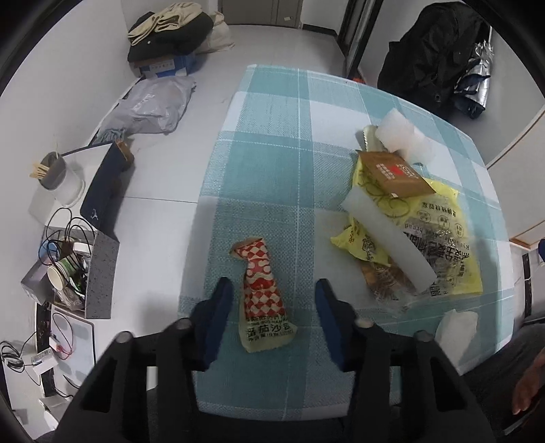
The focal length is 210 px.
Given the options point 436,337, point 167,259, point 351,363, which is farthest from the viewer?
point 167,259

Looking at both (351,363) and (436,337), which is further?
(436,337)

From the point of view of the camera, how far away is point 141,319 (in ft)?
1.582

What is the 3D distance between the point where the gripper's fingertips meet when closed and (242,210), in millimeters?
58

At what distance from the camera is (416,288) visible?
0.129m

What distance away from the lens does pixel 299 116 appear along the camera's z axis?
190 mm

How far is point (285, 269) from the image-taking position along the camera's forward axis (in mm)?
139

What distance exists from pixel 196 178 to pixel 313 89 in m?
0.524

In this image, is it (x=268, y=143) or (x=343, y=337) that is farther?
(x=268, y=143)

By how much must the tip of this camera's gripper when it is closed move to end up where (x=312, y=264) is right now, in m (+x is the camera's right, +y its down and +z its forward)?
(0.028, -0.013, 0.011)

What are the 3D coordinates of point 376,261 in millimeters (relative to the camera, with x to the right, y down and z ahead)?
(75, 21, 137)

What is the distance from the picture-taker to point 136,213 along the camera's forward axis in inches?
22.92

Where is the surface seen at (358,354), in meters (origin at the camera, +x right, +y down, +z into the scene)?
(0.032, 0.044, 0.063)

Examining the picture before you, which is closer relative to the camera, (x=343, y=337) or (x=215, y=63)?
(x=343, y=337)

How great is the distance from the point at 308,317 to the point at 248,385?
6.2 centimetres

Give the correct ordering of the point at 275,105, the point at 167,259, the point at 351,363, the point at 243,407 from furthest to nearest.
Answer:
the point at 167,259, the point at 275,105, the point at 243,407, the point at 351,363

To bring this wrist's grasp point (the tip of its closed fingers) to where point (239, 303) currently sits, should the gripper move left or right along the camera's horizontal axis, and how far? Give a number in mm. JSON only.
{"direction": "left", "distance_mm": 20}

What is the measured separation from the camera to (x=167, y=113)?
62.6 centimetres

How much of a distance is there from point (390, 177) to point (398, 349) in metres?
0.139

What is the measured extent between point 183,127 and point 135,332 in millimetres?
759

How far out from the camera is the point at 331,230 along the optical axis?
15.1cm

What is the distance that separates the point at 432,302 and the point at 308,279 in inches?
4.74

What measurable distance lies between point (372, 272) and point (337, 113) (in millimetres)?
172

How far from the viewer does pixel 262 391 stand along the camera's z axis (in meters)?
0.109

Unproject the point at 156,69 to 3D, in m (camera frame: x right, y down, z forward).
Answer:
(-0.645, -0.909, 0.768)

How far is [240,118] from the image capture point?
0.597 feet

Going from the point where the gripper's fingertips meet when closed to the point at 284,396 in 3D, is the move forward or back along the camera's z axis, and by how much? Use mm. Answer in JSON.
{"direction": "back", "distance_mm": 22}
